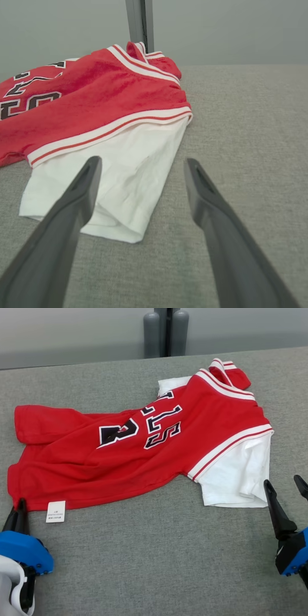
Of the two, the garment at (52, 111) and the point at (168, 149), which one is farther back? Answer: garment at (52, 111)
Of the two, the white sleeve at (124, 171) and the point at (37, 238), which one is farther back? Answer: white sleeve at (124, 171)
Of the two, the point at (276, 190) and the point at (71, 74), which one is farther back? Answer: point at (71, 74)
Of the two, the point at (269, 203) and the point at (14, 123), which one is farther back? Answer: point at (14, 123)
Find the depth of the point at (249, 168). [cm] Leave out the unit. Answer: 17.5
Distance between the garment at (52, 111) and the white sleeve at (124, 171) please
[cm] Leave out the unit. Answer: 11.4
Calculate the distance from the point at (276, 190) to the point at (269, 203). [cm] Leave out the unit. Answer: 1.5
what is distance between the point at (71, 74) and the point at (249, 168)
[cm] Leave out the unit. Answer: 20.5
